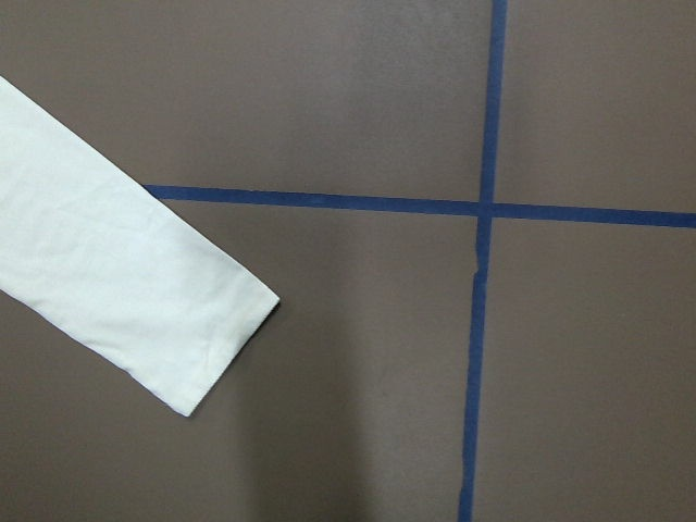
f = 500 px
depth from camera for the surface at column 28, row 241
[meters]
0.39 m
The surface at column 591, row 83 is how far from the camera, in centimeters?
35 cm
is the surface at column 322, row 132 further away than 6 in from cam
yep
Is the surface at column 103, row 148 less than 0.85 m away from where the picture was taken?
yep
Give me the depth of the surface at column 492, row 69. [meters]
0.35 m
